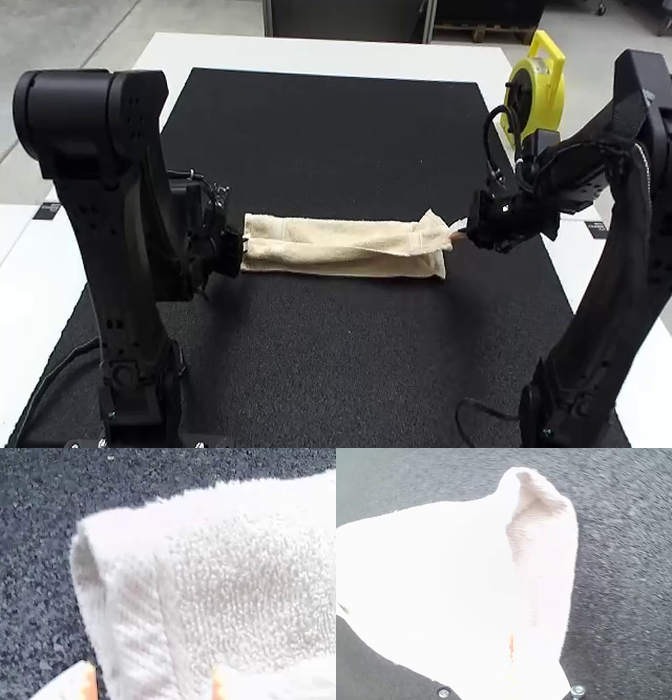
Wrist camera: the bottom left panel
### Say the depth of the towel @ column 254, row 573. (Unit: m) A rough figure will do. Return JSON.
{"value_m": 0.13}

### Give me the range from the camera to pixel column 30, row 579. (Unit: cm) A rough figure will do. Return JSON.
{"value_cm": 16}

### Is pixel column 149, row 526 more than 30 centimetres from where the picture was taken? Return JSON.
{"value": false}

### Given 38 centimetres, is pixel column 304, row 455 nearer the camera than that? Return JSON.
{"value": true}

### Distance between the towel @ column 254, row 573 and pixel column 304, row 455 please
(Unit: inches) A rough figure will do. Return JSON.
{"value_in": 4}

